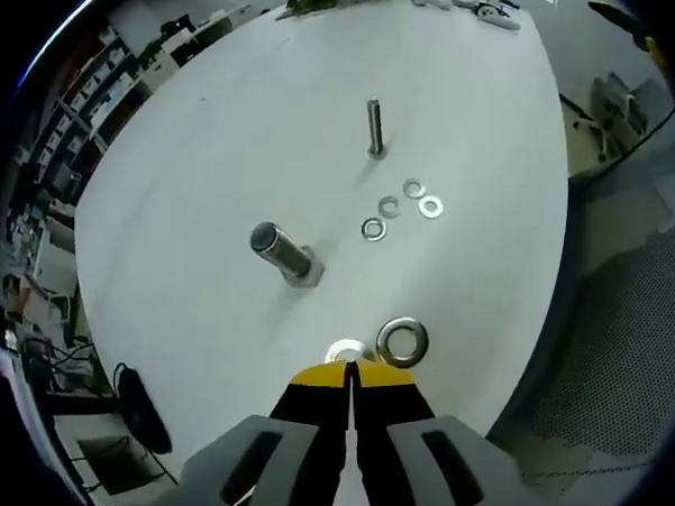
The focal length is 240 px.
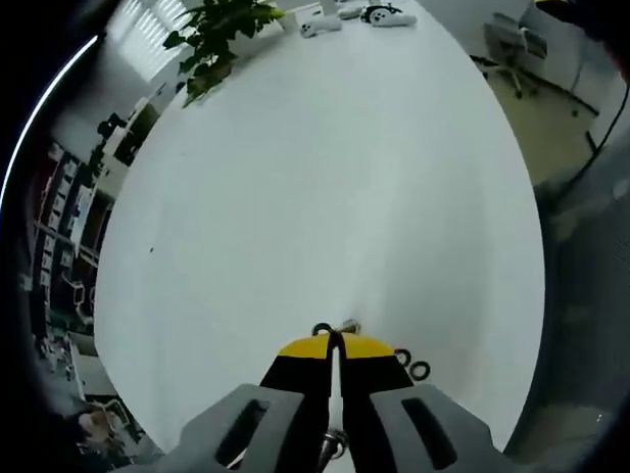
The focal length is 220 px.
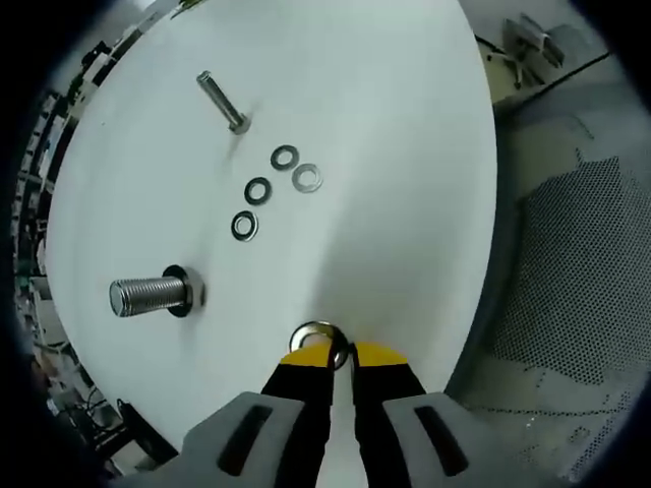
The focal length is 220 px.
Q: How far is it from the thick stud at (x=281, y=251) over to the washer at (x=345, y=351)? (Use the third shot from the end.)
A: 8.6 cm
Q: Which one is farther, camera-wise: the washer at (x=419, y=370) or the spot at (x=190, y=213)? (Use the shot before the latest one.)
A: the spot at (x=190, y=213)
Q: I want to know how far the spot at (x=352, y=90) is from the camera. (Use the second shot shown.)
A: 28.4 cm
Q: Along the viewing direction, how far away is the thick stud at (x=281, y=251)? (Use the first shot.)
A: 13.6 cm
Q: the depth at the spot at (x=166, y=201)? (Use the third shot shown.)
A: 13.4 cm
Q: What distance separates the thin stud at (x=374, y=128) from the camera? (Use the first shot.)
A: 17.6 cm
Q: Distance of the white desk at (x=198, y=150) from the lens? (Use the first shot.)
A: 28.0 cm
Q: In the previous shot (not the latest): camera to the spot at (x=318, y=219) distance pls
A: 22.7 cm
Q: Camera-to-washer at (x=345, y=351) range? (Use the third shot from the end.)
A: 16.2 cm
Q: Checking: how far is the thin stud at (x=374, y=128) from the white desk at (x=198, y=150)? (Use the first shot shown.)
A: 26.0 cm
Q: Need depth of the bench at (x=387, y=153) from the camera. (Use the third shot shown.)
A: 13.0 cm
